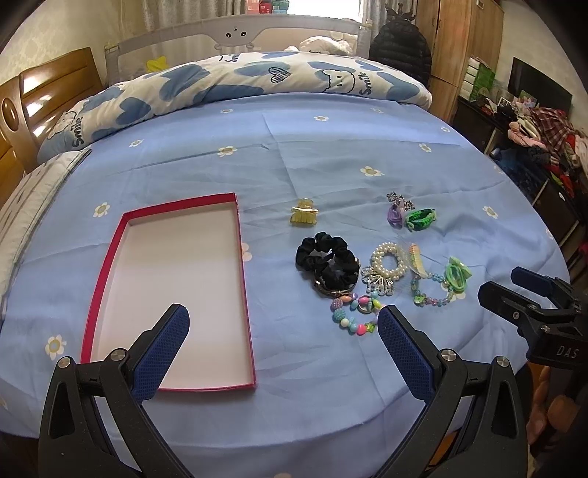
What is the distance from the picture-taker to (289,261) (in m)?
0.300

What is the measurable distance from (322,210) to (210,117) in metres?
0.546

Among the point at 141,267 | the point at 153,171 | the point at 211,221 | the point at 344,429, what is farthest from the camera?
the point at 153,171

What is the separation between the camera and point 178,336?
94 mm

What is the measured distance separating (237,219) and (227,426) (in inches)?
10.91

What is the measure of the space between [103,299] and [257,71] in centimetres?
90.4

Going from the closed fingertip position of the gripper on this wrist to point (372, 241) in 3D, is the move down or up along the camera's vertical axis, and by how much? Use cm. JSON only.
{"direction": "up", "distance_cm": 3.6}

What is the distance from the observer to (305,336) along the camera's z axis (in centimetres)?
23.0

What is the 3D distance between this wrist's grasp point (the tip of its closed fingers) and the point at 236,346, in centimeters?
12.7

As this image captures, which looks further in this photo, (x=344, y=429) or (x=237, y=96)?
(x=237, y=96)

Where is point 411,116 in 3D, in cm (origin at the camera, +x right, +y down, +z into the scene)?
(55.1, -54.4, 75.8)

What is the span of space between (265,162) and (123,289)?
36.1 centimetres

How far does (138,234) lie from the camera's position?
12.88 inches

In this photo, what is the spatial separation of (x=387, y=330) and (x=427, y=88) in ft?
8.492

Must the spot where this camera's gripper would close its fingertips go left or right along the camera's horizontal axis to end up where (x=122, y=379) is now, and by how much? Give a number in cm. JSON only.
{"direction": "left", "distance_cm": 5.2}

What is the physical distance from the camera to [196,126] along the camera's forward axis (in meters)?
0.601

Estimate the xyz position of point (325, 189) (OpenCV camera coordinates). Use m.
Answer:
(0.076, -0.095, 0.400)

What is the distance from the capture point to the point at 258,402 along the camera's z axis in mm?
179

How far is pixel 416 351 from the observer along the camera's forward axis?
0.068m

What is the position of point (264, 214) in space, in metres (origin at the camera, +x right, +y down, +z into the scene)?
(-0.031, -0.044, 0.359)

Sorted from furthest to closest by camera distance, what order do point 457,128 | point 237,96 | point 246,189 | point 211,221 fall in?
point 457,128 → point 237,96 → point 246,189 → point 211,221

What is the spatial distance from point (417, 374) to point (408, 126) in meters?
0.873

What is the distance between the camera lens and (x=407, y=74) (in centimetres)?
147.6

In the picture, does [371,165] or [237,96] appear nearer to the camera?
[371,165]

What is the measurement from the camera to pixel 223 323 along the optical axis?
239mm

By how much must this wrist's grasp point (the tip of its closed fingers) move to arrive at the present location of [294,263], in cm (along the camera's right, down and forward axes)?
(1.5, -0.7, 16.7)

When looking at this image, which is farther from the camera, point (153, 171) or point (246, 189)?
point (153, 171)
